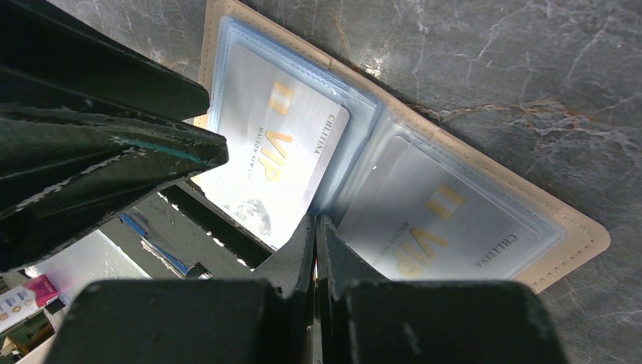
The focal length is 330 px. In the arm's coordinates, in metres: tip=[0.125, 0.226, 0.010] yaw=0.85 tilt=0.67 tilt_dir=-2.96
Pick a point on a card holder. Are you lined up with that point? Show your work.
Card holder: pixel (440, 216)
Where the gripper would land if lowered straight down: (321, 216)
Error right in the image ≈ 0.052 m
Error up in the image ≈ 0.022 m
Image right, in the arm's axes = (cos(yaw), sin(yaw)) = (cos(0.85), sin(0.85)) = (0.660, 0.751)
Image up, in the arm's axes = (-sin(yaw), cos(yaw)) = (-0.751, 0.660)
Move = error right × image right + error up × image up = 0.052 × (0.660, 0.751) + 0.022 × (-0.751, 0.660) = (0.018, 0.054) m
Target = tip + move = (0.125, 0.226) + (0.018, 0.054) = (0.143, 0.280) m
Distance to move = √(0.018² + 0.054²) = 0.057 m
Lined up (within 0.02 m)? 0.057 ≥ 0.02, so no
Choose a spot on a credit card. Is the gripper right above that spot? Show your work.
Credit card: pixel (282, 123)
Where the gripper would land if lowered straight down: (321, 216)
Error right in the image ≈ -0.012 m
Error up in the image ≈ 0.045 m
Image right, in the arm's axes = (cos(yaw), sin(yaw)) = (cos(0.85), sin(0.85)) = (0.660, 0.751)
Image up, in the arm's axes = (-sin(yaw), cos(yaw)) = (-0.751, 0.660)
Move = error right × image right + error up × image up = -0.012 × (0.660, 0.751) + 0.045 × (-0.751, 0.660) = (-0.042, 0.021) m
Target = tip + move = (0.125, 0.226) + (-0.042, 0.021) = (0.083, 0.247) m
Distance to move = √((-0.042)² + 0.021²) = 0.047 m
Lined up (within 0.02 m)? 0.047 ≥ 0.02, so no
